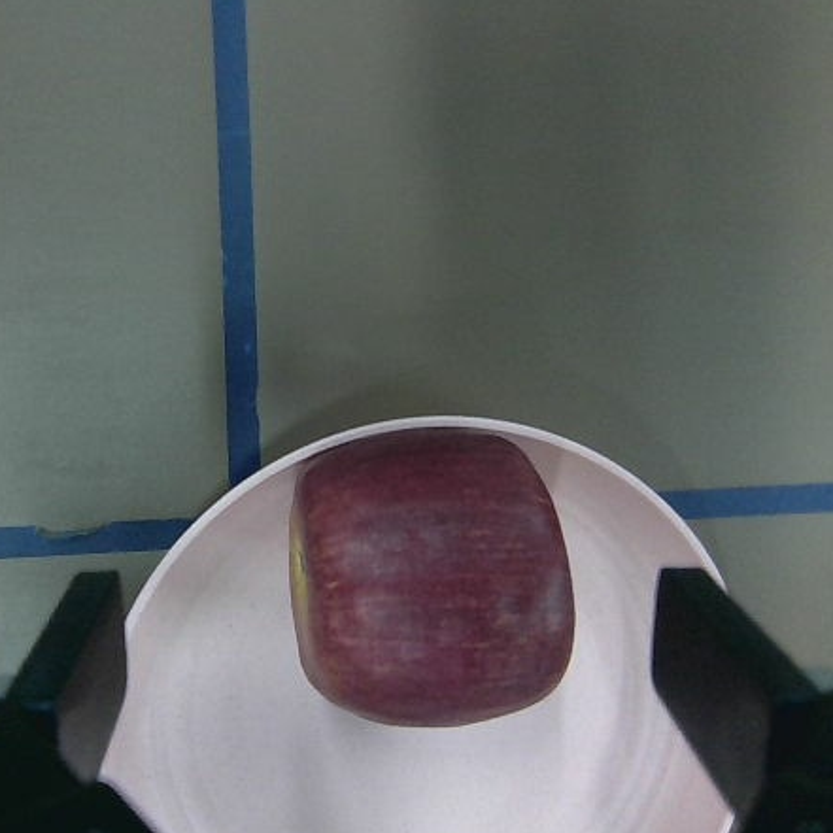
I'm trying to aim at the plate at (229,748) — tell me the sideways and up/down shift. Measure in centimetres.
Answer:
4.3 cm left, 9.9 cm down
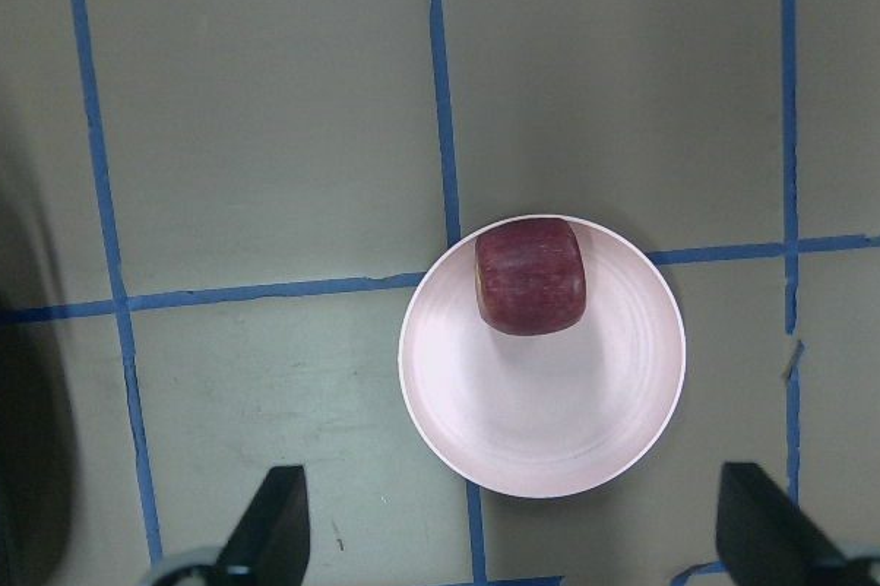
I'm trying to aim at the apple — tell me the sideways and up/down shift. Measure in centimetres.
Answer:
2.3 cm right, 1.7 cm up
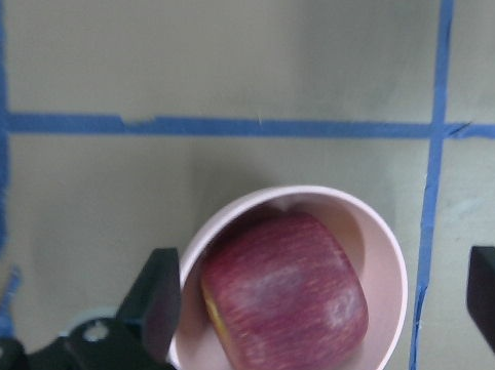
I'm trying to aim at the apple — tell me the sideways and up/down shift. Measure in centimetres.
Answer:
1.3 cm left, 5.0 cm down
